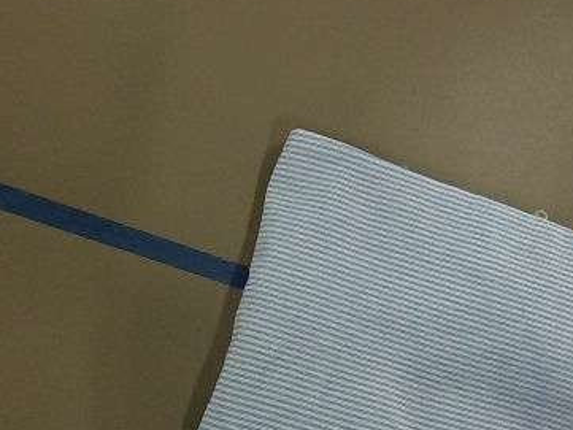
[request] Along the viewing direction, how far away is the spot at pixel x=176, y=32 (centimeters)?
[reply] 32.5
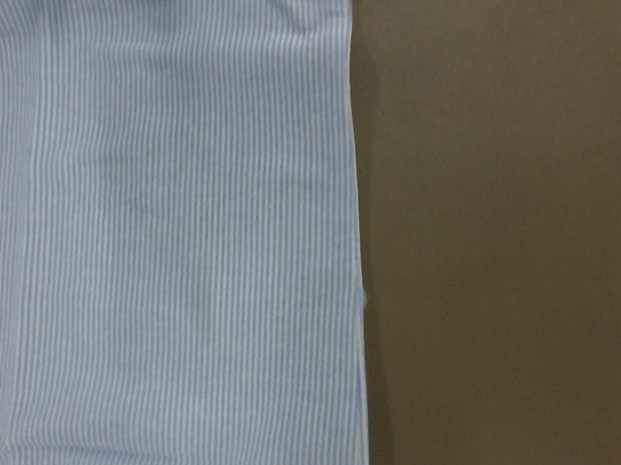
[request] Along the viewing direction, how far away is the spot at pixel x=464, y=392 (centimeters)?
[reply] 19.3
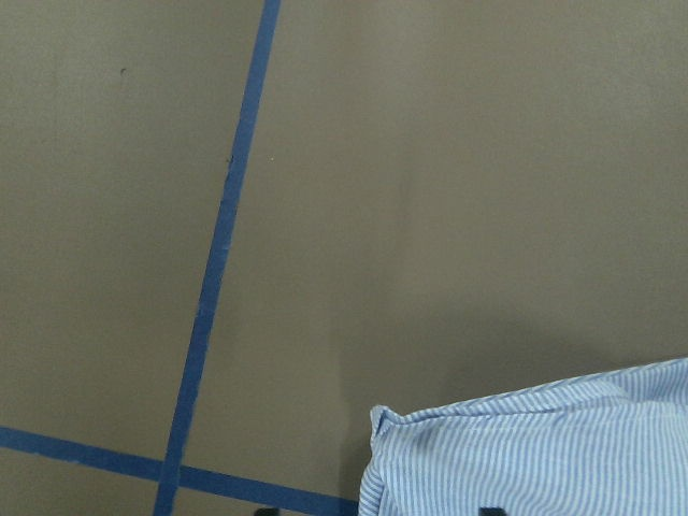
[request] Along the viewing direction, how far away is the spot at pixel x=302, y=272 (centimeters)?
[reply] 26.0
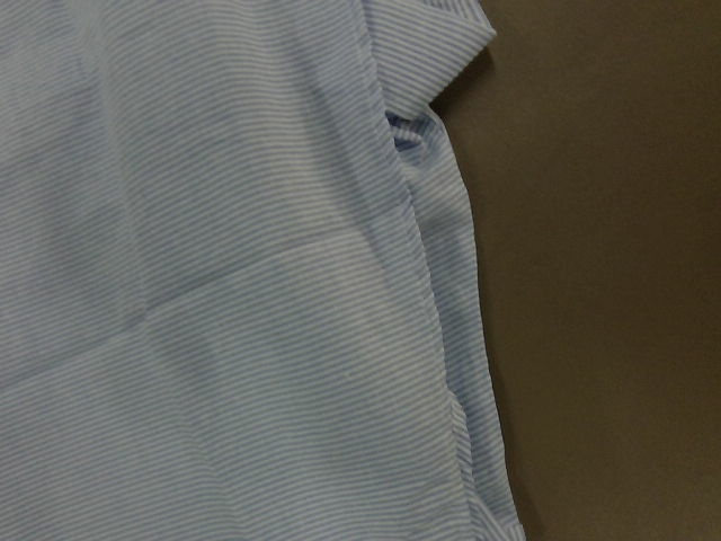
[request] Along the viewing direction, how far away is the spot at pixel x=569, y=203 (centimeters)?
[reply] 20.5
